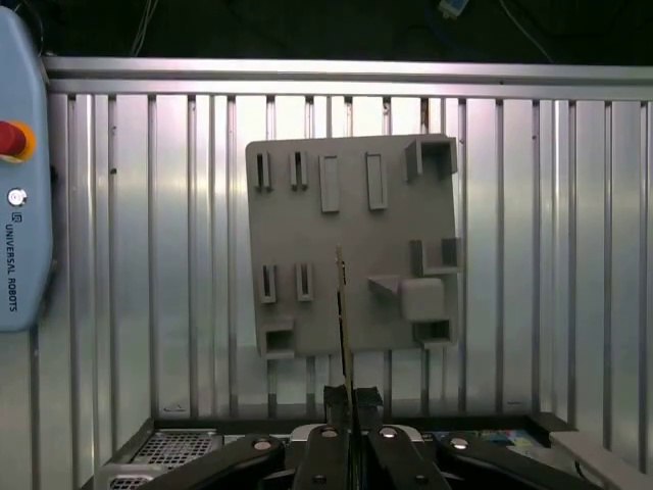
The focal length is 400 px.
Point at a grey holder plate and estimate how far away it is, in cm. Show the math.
Position in the image: (374, 196)
Endpoints: (349, 138), (362, 349)
Span in the image = √((362 - 349)² + (349 - 138)²) = 211 px
Real span ≈ 21.3 cm
Distance = focal length · real span / span in the image = 400 · 21.3 / 211 = 40.4 cm
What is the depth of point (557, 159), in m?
0.424
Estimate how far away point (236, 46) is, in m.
1.220
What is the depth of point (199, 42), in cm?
121.6
